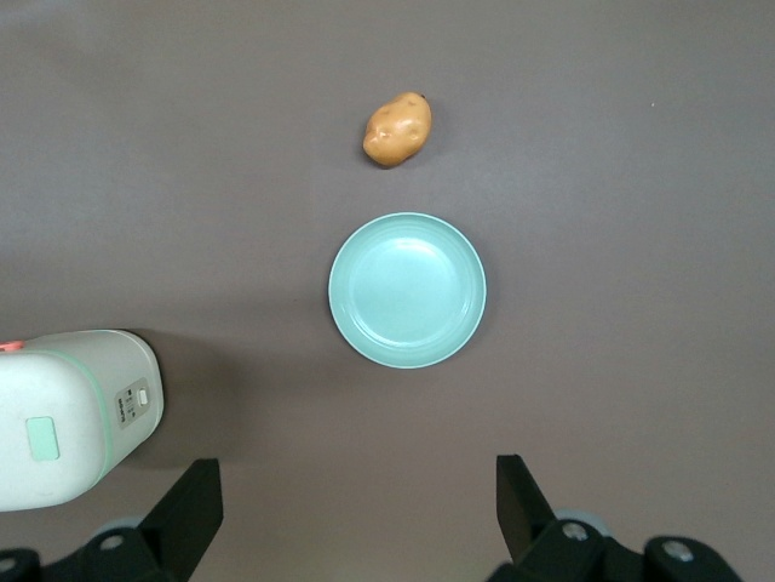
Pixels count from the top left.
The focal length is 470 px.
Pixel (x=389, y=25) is 0.0 cm above the work surface.
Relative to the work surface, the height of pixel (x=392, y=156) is 3.6 cm.
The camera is 60.7 cm above the work surface.
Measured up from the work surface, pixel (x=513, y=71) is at 0.0 cm.
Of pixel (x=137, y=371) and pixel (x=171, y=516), pixel (x=137, y=371) is lower.
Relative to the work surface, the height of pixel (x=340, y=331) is 2.4 cm.
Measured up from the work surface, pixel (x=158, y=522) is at 50.1 cm.
